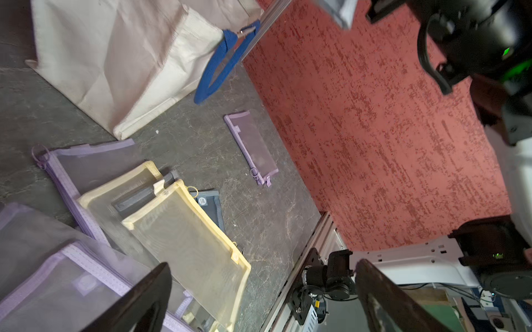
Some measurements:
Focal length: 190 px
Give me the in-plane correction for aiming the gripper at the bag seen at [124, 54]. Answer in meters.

left by 0.184, then up by 0.099

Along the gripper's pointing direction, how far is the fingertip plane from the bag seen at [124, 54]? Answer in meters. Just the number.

0.219

